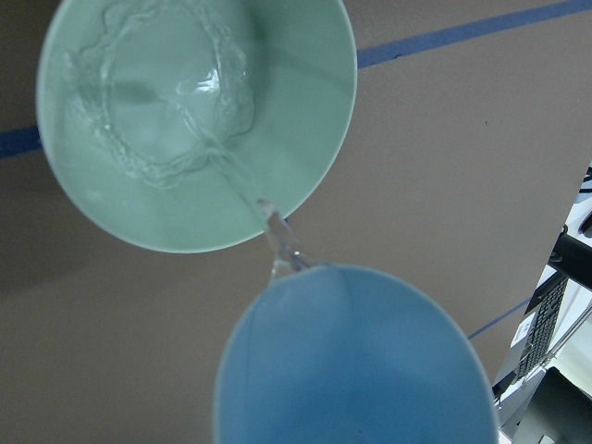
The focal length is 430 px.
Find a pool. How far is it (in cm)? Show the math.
Pixel: (166, 101)
Edge pixels: (103, 26), (231, 154)
Size in the image = √((231 - 103)² + (154 - 26)²) = 181 px
True size ≈ 7.5 cm
Depth = focal length × true size / size in the image = 430 × 7.5 / 181 = 17.8 cm
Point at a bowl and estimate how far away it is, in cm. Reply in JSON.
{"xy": [305, 139], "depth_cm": 19.7}
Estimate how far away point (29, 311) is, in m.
0.198
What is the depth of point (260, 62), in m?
0.190
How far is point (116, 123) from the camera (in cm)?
17.1
